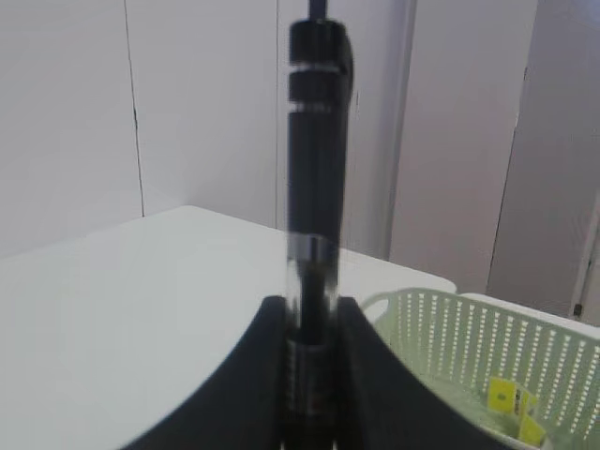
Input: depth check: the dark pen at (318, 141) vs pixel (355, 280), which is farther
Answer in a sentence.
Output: The more distant is pixel (355, 280).
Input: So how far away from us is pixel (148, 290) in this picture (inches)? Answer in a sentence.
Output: It's about 24.6 in away.
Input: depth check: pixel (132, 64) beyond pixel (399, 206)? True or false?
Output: false
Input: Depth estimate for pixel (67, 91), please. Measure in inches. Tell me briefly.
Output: Estimated at 28.8 in.
